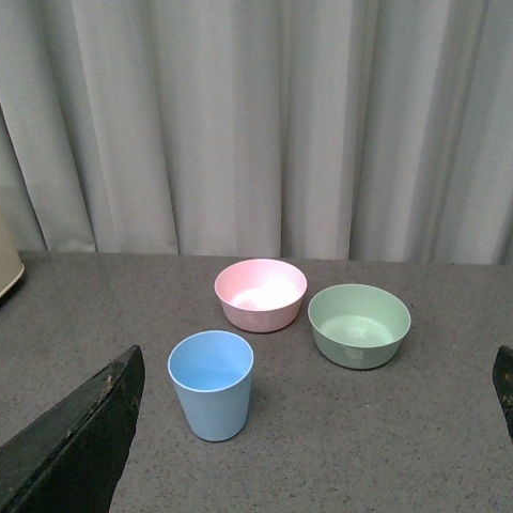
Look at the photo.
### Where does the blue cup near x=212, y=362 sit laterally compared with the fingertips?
Left: 7.2 centimeters

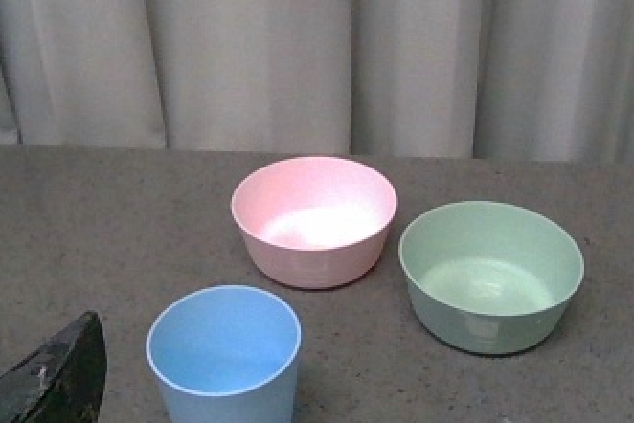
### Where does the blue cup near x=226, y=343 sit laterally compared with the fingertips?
Left: 7.2 centimeters

